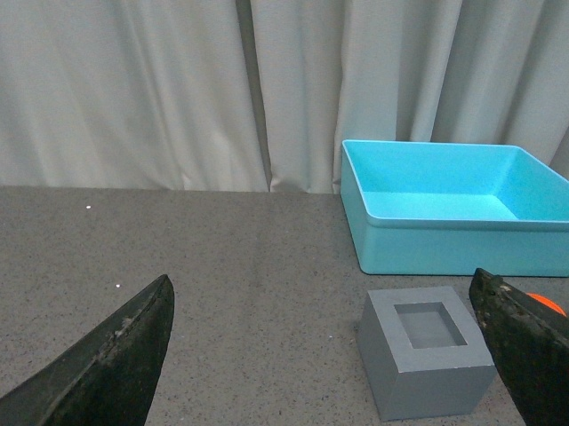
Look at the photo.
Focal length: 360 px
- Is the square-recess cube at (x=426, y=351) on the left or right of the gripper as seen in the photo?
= right
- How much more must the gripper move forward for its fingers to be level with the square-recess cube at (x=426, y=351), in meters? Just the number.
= 0.122
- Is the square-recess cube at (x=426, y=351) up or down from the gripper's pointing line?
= down
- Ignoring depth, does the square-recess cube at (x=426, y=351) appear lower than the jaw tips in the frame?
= yes
